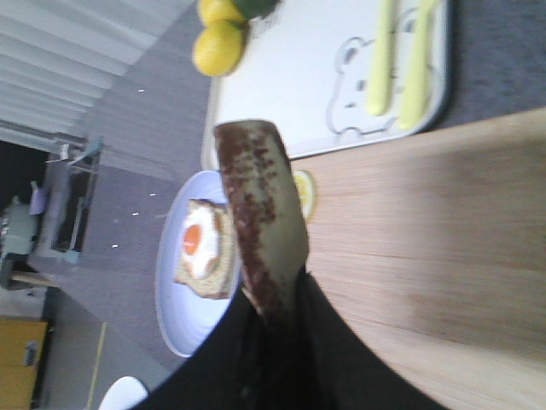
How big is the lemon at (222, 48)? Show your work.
True size ≈ 6.8 cm
Endpoints: (194, 48), (242, 48)
Size in the image = 242 − 194 = 48 px
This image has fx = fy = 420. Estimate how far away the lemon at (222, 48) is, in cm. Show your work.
Distance = focal length × true size / size in the image = 420 × 6.8 / 48 = 59.5 cm
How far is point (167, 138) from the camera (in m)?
0.771
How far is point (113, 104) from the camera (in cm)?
120.2
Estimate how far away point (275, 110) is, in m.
0.484
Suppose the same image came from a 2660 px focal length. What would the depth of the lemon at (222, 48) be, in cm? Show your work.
Distance = focal length × true size / size in the image = 2660 × 6.8 / 48 = 376.8 cm
